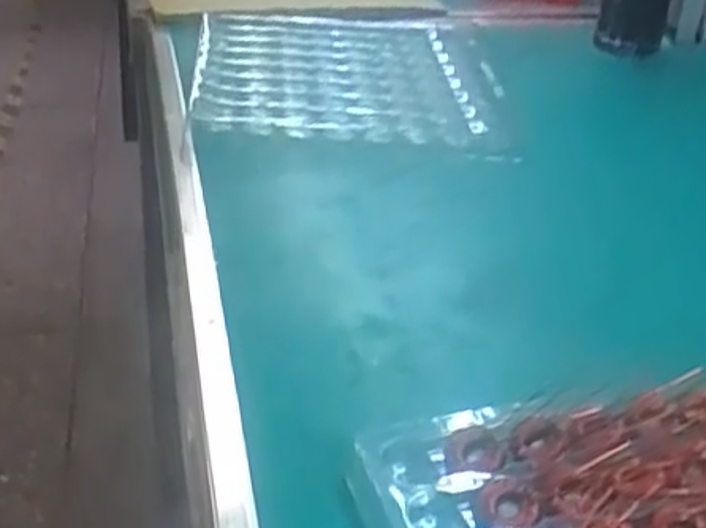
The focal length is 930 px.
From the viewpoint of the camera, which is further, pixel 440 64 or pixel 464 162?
pixel 440 64

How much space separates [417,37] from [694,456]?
67.5cm

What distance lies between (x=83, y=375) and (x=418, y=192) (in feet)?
3.431

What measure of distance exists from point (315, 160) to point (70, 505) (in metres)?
0.822

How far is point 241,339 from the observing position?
0.549 m

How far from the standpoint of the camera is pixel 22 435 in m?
1.479

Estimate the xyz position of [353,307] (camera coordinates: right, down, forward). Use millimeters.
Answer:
(0, 26, 572)

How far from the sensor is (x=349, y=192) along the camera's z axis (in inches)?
28.77

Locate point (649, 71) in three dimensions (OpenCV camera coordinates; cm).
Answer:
(35.2, -22.8, 111.1)

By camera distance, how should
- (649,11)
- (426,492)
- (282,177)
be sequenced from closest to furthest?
(426,492) → (282,177) → (649,11)

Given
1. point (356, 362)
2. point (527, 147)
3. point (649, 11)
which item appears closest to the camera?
point (356, 362)

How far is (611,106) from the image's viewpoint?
1001mm

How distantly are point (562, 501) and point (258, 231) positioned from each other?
28.8cm

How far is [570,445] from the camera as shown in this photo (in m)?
0.460

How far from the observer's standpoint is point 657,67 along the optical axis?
1115mm

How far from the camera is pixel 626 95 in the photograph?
104.5cm

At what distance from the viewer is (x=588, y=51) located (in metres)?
1.106

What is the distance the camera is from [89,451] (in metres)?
1.477

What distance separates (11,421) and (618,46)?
1.088 metres

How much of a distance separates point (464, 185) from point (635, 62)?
0.461m

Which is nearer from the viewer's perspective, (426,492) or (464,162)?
(426,492)

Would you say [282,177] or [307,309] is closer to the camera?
[307,309]

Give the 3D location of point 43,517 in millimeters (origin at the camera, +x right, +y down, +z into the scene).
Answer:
(-442, 362, 1334)
